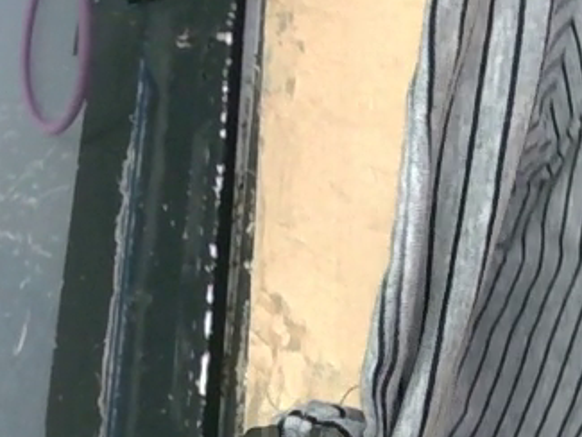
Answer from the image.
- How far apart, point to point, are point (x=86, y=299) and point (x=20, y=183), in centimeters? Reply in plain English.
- Looks like 11.1 centimetres.
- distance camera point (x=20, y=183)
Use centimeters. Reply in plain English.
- 48.1 centimetres.
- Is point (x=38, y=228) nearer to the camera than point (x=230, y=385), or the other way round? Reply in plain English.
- Pretty sure it's point (x=230, y=385).
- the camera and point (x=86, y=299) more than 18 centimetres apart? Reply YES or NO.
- YES
